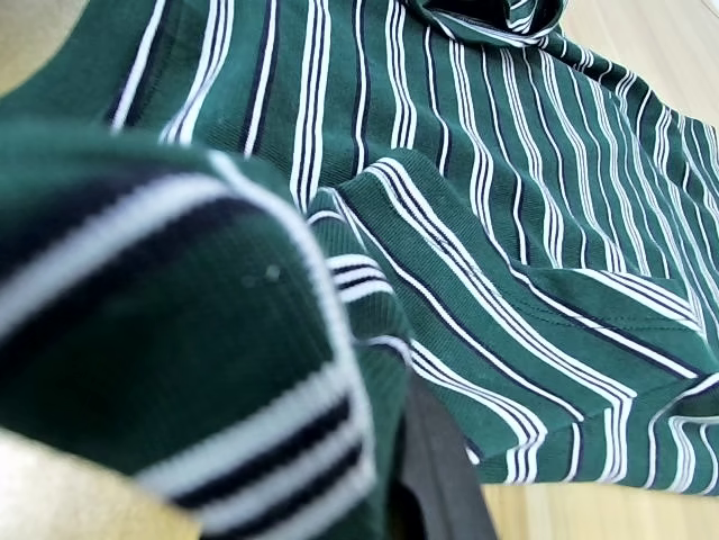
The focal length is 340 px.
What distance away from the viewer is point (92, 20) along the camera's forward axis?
0.442ft

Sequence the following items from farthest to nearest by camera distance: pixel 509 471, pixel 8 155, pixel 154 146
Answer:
pixel 509 471 → pixel 154 146 → pixel 8 155

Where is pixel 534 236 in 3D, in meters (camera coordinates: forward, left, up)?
(0.172, -0.088, 0.027)

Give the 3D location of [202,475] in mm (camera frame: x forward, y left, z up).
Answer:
(60, 27, -33)

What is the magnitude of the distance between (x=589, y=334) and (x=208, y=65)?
0.199m

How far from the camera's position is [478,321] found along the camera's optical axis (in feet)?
0.462

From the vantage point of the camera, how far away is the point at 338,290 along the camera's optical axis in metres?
0.072

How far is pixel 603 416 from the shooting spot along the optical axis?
143 millimetres

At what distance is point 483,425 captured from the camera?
0.127 metres

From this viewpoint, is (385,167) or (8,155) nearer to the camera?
(8,155)

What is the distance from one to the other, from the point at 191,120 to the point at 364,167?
0.068 m

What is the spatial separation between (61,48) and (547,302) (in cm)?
22.2

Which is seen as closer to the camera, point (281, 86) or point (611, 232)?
point (281, 86)

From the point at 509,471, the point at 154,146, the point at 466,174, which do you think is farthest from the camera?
the point at 466,174

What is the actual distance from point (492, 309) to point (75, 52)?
0.637 feet

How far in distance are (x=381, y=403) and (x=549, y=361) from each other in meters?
0.114

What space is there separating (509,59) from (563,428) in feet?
0.810

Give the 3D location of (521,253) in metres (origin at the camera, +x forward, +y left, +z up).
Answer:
(0.164, -0.079, 0.017)

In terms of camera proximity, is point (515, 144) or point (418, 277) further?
point (515, 144)

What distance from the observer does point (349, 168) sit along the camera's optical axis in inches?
5.71

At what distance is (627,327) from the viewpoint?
14.9 cm

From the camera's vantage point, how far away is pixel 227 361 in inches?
2.37

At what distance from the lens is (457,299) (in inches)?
5.52
